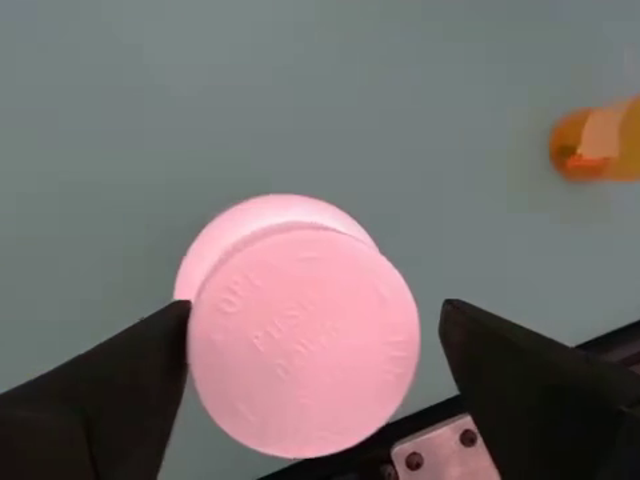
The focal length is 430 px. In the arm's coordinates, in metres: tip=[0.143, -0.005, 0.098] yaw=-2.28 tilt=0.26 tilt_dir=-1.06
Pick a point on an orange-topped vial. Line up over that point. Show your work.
Orange-topped vial: pixel (626, 140)
Where the gripper would land: (315, 315)
Offset right in the image ≈ 0.152 m
Offset up in the image ≈ 0.054 m
Image right, in the arm's axes = (cos(yaw), sin(yaw)) = (cos(-2.28), sin(-2.28)) = (-0.651, -0.759)
Image up, in the arm's axes = (-sin(yaw), cos(yaw)) = (0.759, -0.651)
Move = offset right · image right + offset up · image up = 0.152 · (-0.651, -0.759) + 0.054 · (0.759, -0.651) = (-0.058, -0.151) m
New position = tip + move = (0.143, -0.005) + (-0.058, -0.151) = (0.085, -0.156) m
Distance to move = √((-0.058)² + (-0.151)²) = 0.162 m
Lined up to begin with (within 0.02 m)? 0.162 ≥ 0.02, so no
